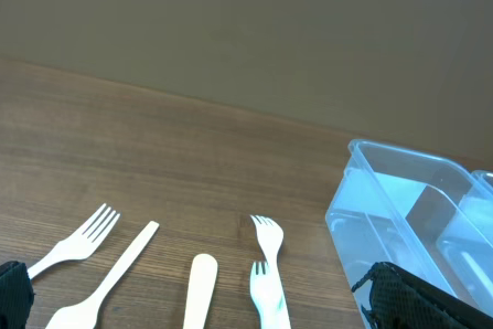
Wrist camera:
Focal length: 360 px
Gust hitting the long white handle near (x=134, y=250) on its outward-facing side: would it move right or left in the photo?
Right

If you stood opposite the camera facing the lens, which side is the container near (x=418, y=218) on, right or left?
Left

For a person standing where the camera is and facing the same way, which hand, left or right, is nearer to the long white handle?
Left

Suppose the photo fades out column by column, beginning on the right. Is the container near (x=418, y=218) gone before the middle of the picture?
Yes

